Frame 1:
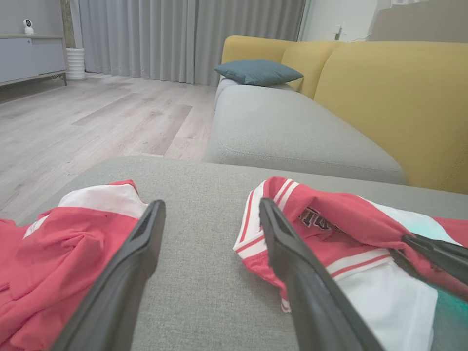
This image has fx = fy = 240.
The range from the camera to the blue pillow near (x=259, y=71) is 165.9 cm.
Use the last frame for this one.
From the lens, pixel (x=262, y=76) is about 163.2 cm away.
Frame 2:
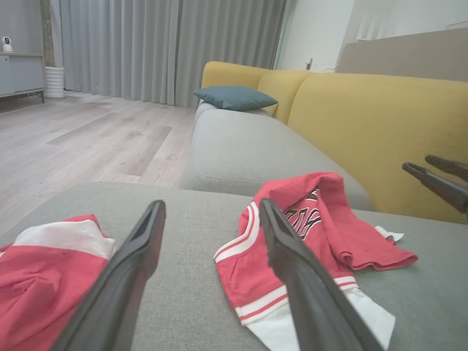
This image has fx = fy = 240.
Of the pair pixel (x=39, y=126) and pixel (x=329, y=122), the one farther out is pixel (x=39, y=126).
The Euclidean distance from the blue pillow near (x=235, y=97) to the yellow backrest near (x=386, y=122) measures 110.2 cm.
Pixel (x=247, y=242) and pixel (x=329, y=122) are 98.1 cm apart.
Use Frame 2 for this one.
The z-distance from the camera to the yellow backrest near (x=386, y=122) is 79.1 cm.
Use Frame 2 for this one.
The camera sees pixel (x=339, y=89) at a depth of 112.4 cm.
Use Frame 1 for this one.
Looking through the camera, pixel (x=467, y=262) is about 22.9 cm away.
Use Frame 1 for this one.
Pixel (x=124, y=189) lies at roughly 23.0 cm from the camera.
